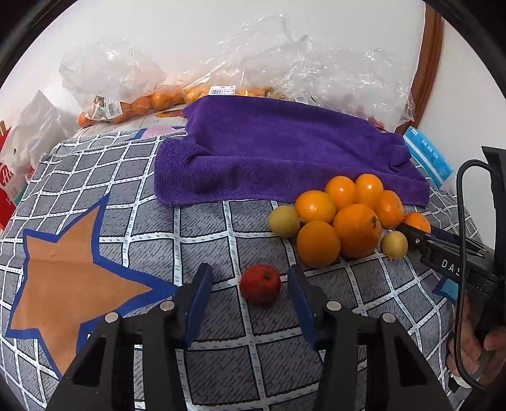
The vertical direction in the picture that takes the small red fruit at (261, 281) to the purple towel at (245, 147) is up.
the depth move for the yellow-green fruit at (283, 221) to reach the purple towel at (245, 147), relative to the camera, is farther
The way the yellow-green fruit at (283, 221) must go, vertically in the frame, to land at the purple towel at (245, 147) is up.
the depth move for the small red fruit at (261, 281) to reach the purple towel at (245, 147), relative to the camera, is farther
